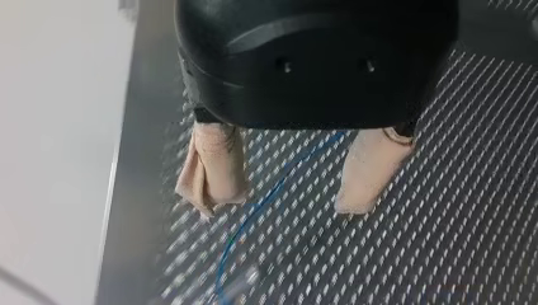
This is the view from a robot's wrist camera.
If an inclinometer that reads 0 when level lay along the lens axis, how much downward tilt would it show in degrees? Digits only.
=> 60
